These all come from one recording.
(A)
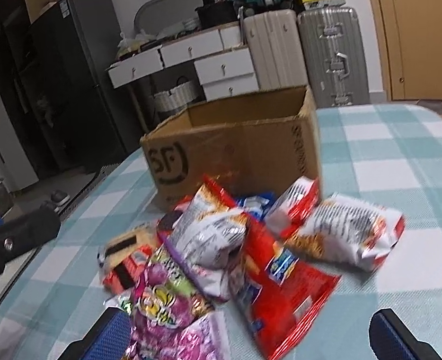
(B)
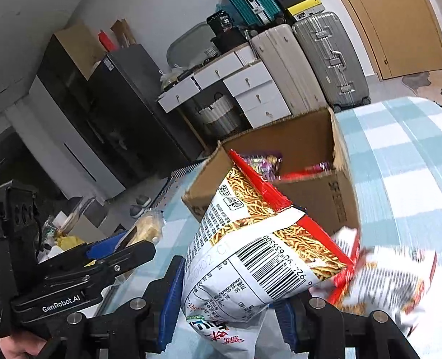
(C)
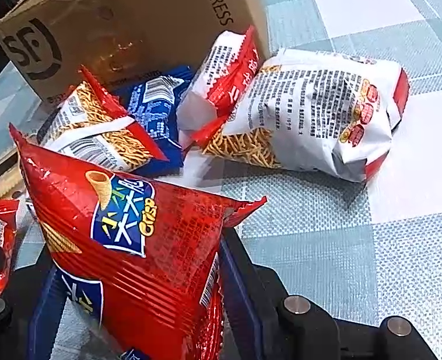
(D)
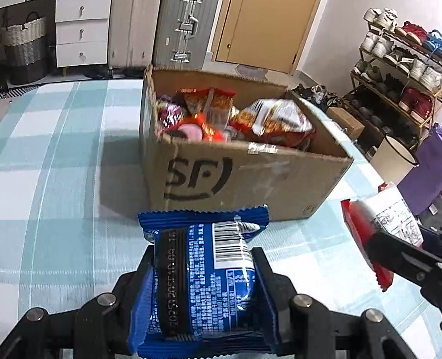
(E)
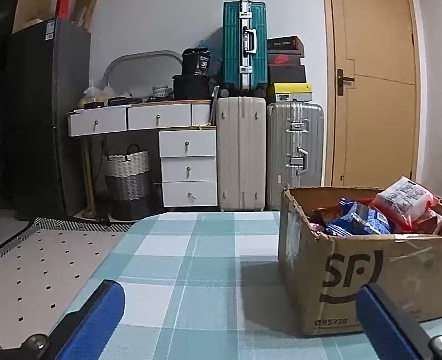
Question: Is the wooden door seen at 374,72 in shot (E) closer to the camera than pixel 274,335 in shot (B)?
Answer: no

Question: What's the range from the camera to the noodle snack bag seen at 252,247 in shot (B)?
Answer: 7.0 cm

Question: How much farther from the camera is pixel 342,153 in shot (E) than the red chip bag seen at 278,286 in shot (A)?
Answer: 207.7 cm

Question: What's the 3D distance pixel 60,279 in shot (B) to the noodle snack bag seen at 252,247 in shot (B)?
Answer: 14.6 cm

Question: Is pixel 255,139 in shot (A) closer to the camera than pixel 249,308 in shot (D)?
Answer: no

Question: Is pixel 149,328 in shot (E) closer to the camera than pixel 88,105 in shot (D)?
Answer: yes

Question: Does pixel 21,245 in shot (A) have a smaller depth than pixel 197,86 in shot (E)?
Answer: yes

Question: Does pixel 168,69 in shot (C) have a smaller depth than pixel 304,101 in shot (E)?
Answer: yes

